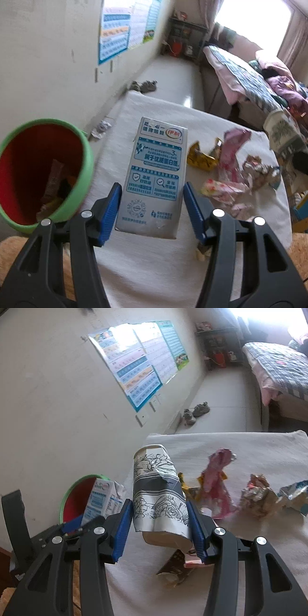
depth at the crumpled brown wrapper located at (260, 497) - 17.9 cm
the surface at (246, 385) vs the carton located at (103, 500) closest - the carton located at (103, 500)
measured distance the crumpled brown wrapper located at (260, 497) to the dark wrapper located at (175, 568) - 18.8 cm
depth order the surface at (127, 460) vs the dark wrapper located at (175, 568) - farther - the surface at (127, 460)
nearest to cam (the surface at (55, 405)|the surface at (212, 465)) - the surface at (212, 465)
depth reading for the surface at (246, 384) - 129.0 cm
